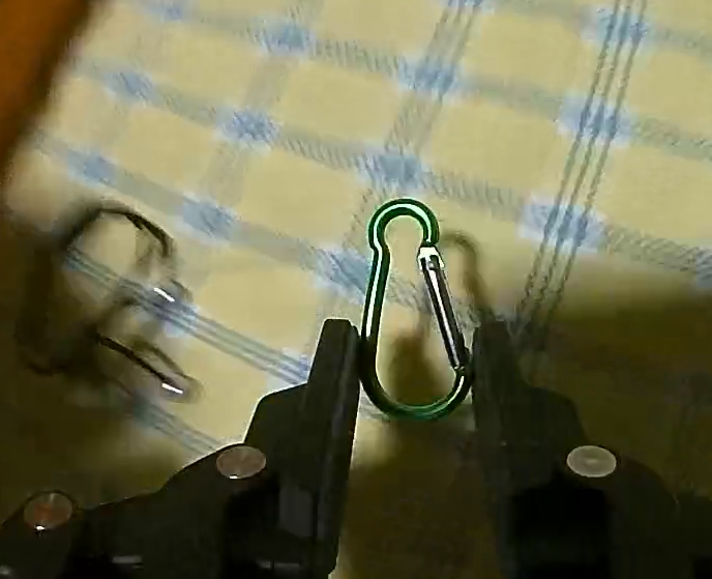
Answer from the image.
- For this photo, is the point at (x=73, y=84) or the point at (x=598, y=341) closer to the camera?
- The point at (x=598, y=341)
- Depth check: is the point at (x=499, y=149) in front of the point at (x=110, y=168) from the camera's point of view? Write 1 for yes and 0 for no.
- 1
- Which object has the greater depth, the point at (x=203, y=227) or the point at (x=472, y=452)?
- The point at (x=203, y=227)
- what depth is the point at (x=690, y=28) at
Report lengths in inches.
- Around 5.9 in
